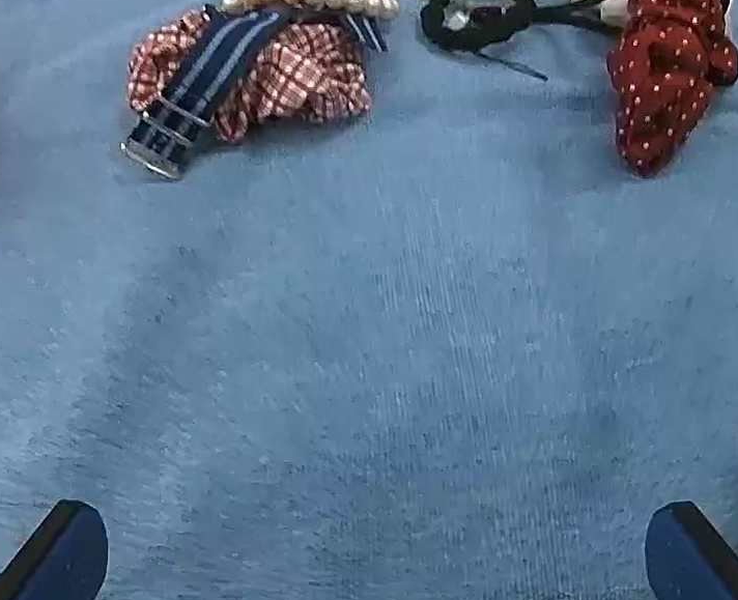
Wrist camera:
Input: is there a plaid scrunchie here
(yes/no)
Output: yes
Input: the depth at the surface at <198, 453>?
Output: approximately 150 millimetres
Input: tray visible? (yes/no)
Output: no
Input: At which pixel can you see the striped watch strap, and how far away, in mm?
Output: <203, 94>, 200 millimetres
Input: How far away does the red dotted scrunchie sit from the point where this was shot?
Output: approximately 188 millimetres
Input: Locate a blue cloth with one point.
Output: <384, 406>
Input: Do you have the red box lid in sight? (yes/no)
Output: no
